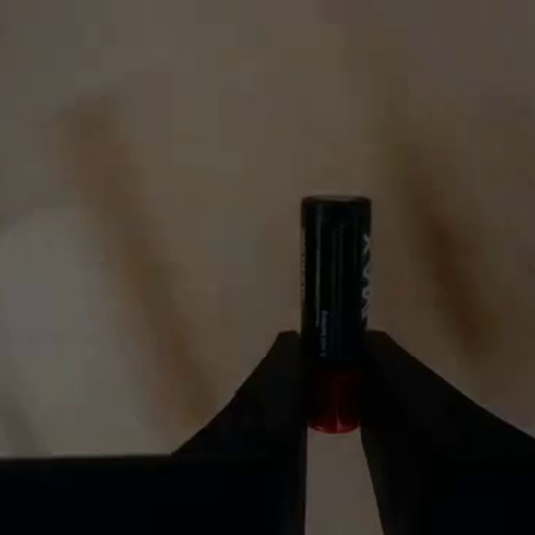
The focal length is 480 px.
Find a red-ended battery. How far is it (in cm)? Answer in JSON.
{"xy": [338, 216], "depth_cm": 9.0}
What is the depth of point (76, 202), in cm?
14.6
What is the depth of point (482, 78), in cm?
11.8
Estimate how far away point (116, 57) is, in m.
0.14
